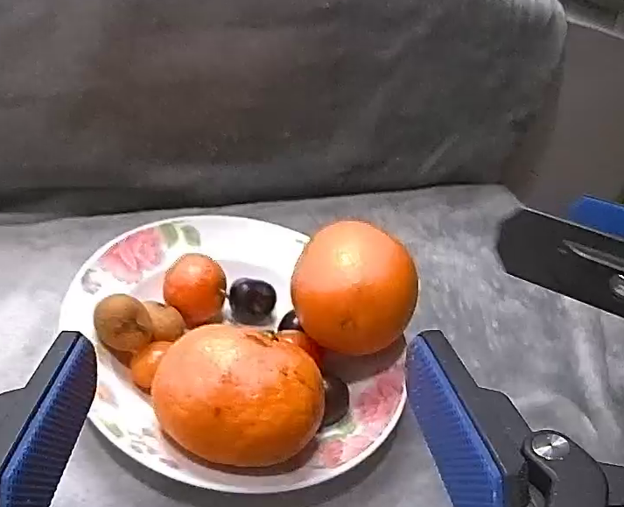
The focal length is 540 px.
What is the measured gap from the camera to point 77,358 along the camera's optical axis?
0.104 metres

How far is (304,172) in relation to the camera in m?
0.419

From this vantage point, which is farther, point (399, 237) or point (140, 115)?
point (399, 237)

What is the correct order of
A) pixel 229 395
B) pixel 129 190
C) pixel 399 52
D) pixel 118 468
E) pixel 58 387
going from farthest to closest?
pixel 399 52
pixel 129 190
pixel 118 468
pixel 229 395
pixel 58 387

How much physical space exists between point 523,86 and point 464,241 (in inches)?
6.45

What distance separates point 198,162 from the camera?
1.205 feet

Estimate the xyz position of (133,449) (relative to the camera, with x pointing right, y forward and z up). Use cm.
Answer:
(-7.1, 20.2, -8.2)

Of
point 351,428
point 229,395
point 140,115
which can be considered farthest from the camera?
point 140,115

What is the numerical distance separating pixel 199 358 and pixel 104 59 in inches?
7.33

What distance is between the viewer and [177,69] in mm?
309

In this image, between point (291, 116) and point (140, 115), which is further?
point (291, 116)

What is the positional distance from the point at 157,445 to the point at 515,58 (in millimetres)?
417

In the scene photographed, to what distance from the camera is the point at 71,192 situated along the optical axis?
1.107 feet

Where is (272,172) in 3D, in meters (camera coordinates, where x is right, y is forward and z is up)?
(-0.030, 0.405, 0.061)

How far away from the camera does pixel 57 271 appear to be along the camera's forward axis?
0.298 m

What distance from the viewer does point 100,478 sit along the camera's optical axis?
0.214 metres

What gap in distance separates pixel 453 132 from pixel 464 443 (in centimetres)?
40.8

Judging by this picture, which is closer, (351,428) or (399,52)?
(351,428)

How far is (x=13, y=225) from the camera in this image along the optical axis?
318mm

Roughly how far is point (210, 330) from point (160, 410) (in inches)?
1.55

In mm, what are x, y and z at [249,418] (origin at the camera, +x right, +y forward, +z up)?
(-22, 194, -62)

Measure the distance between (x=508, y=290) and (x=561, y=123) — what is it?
26.0 centimetres

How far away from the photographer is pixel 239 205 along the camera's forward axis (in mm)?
396
